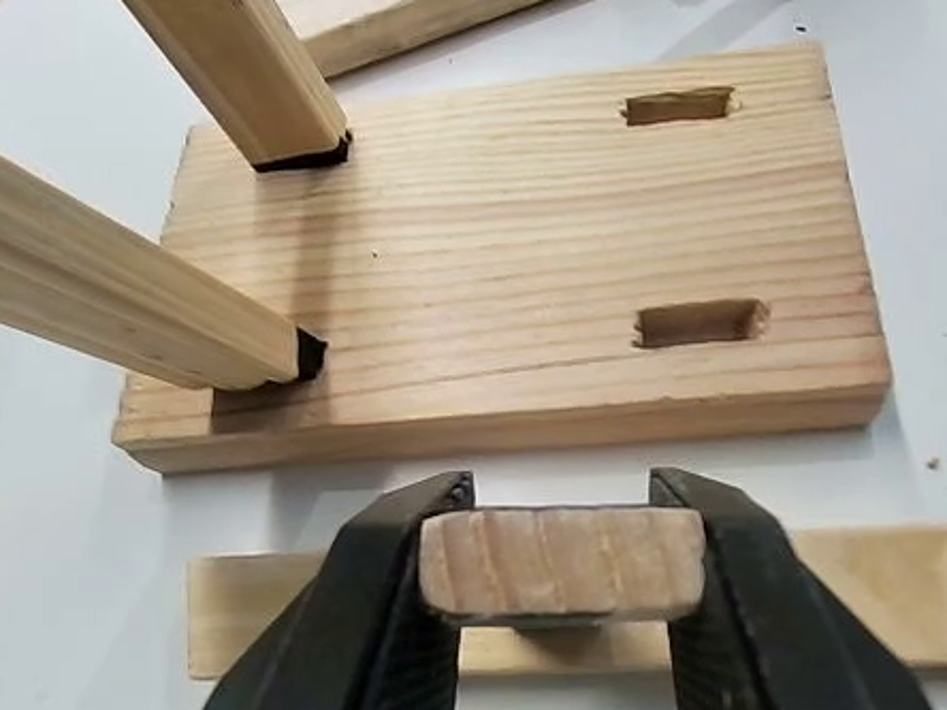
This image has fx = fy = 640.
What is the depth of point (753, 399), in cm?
17.4
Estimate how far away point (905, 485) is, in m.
0.177
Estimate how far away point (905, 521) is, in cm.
17.3
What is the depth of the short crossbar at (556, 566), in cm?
7.2
